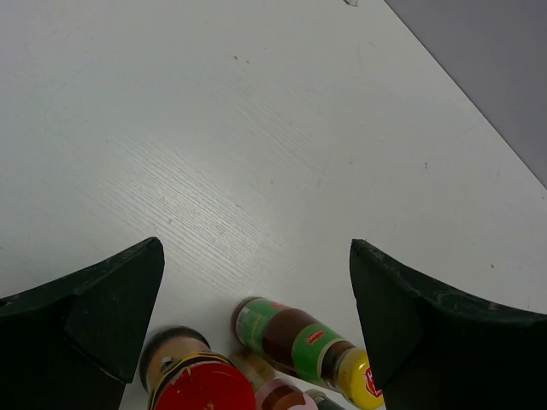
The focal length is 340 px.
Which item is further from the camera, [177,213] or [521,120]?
[521,120]

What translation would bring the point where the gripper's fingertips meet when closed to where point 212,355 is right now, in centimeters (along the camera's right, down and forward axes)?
(-3.3, 8.7, 8.5)

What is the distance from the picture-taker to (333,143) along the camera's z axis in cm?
43.4

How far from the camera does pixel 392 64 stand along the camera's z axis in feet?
1.62

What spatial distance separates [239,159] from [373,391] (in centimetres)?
26.3

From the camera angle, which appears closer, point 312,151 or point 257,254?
point 257,254

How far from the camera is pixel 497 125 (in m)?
0.57

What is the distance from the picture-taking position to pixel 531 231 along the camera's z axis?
1.935 feet

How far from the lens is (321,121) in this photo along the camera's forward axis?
0.43 metres

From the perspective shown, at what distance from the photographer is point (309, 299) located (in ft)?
1.29

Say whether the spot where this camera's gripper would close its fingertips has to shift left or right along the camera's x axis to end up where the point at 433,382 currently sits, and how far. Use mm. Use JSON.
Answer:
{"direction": "right", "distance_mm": 44}

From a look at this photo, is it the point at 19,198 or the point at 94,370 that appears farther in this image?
the point at 19,198

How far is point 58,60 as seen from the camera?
12.36 inches

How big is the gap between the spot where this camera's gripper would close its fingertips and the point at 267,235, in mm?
233

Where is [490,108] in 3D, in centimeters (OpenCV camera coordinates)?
(37.4, -16.8, 55.6)

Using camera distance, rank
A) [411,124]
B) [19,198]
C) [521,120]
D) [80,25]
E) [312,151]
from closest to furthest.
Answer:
1. [19,198]
2. [80,25]
3. [312,151]
4. [411,124]
5. [521,120]

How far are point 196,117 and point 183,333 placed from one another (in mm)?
221

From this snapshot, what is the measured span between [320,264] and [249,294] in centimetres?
9.6

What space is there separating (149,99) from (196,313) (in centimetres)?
22.4

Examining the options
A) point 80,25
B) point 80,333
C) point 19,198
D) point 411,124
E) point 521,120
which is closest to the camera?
point 80,333

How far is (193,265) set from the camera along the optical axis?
0.34m

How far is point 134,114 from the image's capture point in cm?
33.7

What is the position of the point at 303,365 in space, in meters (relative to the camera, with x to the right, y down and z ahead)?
(0.026, 0.109, 0.231)

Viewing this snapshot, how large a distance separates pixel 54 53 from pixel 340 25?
0.35 metres

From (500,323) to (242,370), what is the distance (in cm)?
32.2

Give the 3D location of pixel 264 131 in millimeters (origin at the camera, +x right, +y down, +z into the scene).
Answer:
(-3, -90, 395)

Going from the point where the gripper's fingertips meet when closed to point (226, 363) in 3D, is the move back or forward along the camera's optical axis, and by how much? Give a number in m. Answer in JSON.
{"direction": "forward", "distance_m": 0.076}
